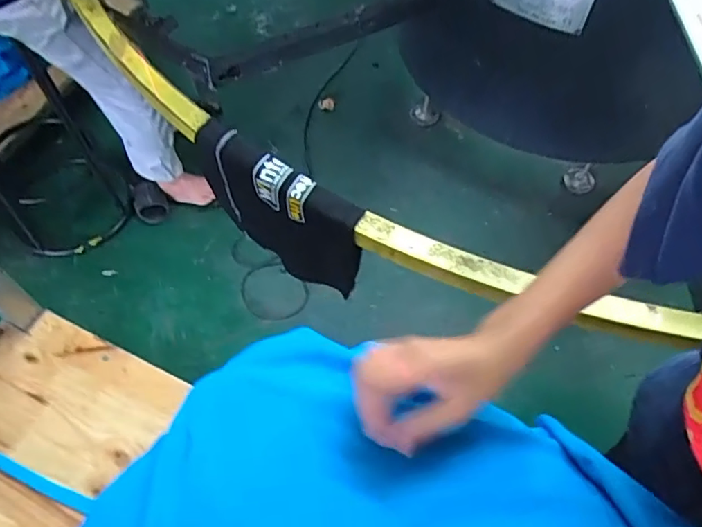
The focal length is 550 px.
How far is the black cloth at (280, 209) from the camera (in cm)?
91.2
